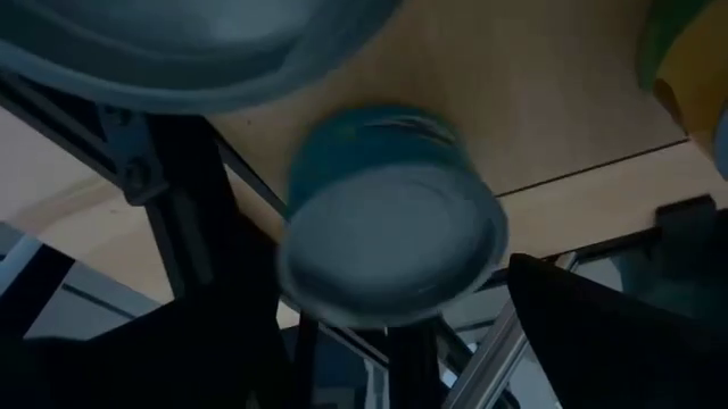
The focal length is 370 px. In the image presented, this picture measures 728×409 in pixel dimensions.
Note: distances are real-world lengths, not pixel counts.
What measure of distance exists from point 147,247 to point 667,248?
33.0cm

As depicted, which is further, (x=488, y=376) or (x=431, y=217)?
(x=488, y=376)

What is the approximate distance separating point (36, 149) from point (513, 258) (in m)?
0.220

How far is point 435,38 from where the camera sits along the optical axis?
10.3 cm

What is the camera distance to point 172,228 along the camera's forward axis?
11.3 centimetres

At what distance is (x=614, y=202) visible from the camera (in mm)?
207

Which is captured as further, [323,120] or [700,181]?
[700,181]

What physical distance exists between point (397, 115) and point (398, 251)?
0.045 meters

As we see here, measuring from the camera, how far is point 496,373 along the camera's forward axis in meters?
0.216

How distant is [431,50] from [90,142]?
15.5 centimetres

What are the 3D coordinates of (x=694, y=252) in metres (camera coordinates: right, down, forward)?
(0.198, 0.027, 0.220)

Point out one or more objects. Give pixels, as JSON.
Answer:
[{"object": "can", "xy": [391, 232]}]

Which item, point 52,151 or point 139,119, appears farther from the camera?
point 52,151

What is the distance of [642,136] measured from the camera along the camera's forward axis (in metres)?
0.144

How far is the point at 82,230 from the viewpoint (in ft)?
0.749

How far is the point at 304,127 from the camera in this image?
12.6cm

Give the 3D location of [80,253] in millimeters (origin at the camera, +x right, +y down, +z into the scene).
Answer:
(-196, 31, 250)

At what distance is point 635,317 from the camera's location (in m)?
0.067
